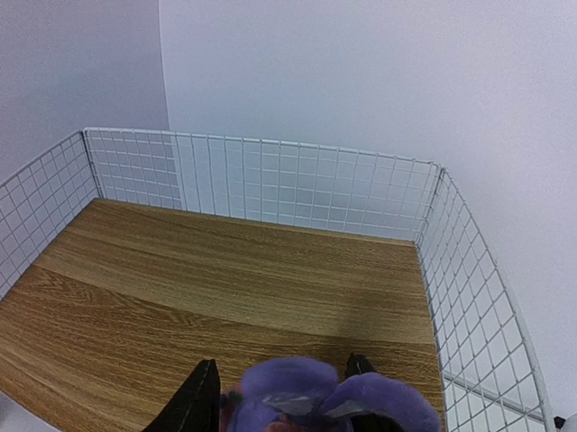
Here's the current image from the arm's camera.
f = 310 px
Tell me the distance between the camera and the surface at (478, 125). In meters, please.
0.325 m
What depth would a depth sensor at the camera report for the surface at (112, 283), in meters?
0.181 m
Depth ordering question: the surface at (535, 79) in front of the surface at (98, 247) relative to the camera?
nope
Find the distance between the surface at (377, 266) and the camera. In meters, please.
0.209 m
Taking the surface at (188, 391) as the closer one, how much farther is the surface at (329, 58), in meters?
0.333 m
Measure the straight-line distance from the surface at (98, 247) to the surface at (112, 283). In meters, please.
0.044 m
